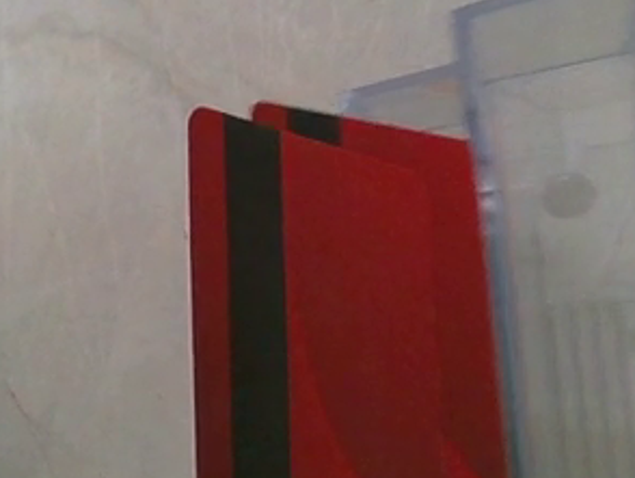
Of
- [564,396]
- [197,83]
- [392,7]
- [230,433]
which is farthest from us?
[197,83]

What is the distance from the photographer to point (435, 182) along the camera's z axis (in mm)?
133

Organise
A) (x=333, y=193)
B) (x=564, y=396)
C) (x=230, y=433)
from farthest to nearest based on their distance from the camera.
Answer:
(x=564, y=396) → (x=333, y=193) → (x=230, y=433)

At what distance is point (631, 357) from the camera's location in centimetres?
18.2

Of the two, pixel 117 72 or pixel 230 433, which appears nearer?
pixel 230 433

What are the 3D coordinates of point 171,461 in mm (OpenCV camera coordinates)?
(-40, 61, 229)

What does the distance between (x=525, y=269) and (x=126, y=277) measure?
0.11m

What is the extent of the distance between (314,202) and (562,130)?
0.327ft

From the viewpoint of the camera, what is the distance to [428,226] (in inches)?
5.06

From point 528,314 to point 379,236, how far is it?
84 mm

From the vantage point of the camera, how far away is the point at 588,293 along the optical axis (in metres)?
0.19

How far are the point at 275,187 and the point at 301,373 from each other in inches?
0.88

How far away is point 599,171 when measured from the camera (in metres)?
0.19

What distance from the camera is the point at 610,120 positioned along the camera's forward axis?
0.19m

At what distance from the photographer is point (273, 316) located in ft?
0.33

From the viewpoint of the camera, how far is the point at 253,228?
99 mm

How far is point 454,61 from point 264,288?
12.0 centimetres

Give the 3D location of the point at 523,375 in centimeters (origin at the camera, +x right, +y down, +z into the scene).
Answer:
(4.4, 3.0, 19.1)

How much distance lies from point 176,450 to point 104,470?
26mm

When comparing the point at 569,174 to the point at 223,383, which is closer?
the point at 223,383

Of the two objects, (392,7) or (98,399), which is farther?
(98,399)

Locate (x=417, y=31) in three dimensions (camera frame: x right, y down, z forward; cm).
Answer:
(2.3, -5.0, 20.7)

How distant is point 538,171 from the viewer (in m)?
0.19
